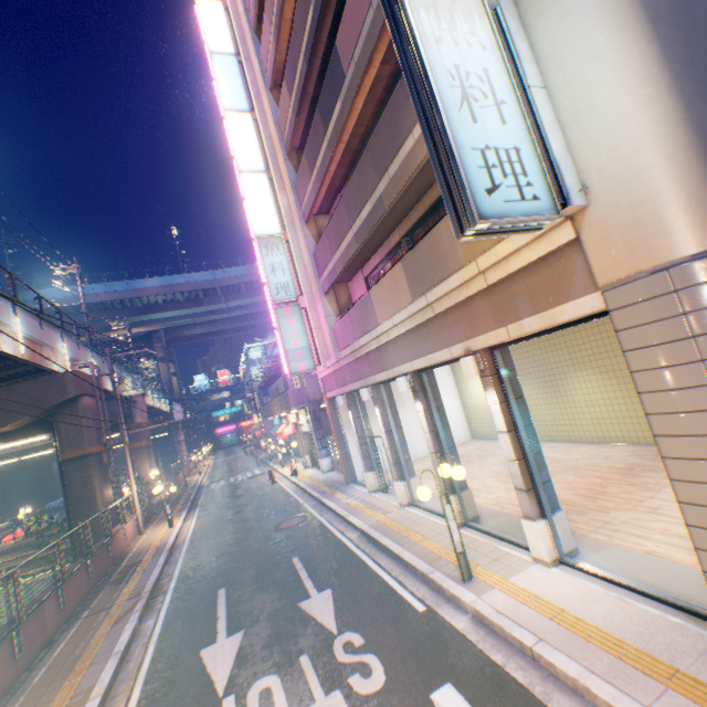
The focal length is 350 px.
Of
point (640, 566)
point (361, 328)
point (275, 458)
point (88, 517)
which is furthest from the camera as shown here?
point (275, 458)

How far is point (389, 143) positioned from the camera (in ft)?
26.6

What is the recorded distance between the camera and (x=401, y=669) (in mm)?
5410

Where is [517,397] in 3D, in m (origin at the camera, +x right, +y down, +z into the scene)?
(3.34, 0.89, 7.19)

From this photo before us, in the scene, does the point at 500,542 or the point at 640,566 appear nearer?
the point at 640,566

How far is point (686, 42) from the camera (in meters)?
4.59

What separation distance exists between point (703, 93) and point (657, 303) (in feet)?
9.19

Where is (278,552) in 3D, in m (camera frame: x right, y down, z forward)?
(-2.40, 6.42, 11.38)

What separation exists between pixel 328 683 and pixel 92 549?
35.5ft

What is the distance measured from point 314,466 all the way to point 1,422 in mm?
16861

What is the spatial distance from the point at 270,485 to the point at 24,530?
156 ft

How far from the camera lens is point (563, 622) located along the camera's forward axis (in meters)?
5.20

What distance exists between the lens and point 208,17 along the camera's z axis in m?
18.7

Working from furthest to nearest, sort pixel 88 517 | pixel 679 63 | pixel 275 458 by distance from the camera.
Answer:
pixel 275 458 → pixel 88 517 → pixel 679 63

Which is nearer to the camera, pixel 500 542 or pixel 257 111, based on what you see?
pixel 500 542

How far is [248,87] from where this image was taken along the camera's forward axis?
1891cm

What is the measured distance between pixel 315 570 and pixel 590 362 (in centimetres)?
1149

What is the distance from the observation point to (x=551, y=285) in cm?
540

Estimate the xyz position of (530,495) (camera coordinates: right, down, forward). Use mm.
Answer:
(3409, 2729, 6797)

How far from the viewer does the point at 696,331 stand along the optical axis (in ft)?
13.1

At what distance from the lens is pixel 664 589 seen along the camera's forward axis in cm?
531

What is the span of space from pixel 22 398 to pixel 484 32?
23.8m

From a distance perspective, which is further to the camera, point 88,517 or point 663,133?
point 88,517
